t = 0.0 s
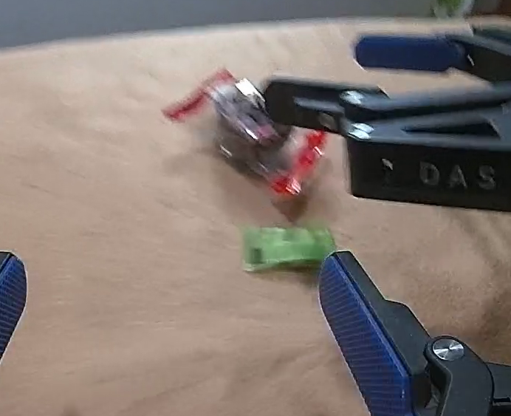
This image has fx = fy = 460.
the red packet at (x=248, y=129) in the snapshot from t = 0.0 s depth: 23.8 cm.
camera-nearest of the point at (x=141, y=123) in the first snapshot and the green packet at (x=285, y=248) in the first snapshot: The green packet at (x=285, y=248) in the first snapshot.
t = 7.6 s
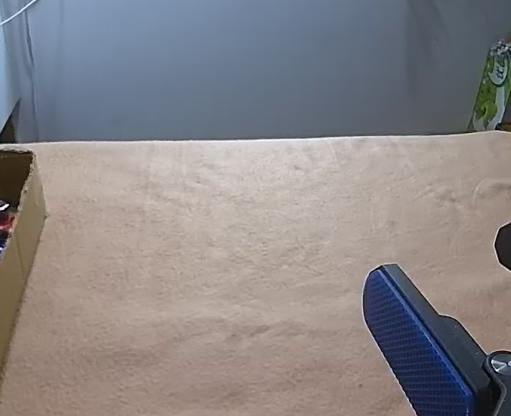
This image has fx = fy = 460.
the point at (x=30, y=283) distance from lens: 32.1 cm.
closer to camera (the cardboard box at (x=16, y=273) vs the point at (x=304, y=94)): The cardboard box at (x=16, y=273).
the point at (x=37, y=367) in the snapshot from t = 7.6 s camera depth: 26.6 cm.
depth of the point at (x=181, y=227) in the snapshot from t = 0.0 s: 22.2 cm.
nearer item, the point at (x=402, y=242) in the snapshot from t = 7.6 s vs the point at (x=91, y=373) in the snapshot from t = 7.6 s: The point at (x=91, y=373) in the snapshot from t = 7.6 s.
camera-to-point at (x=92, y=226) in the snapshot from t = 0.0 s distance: 21.2 cm.
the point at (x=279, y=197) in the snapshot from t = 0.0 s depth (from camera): 24.5 cm.
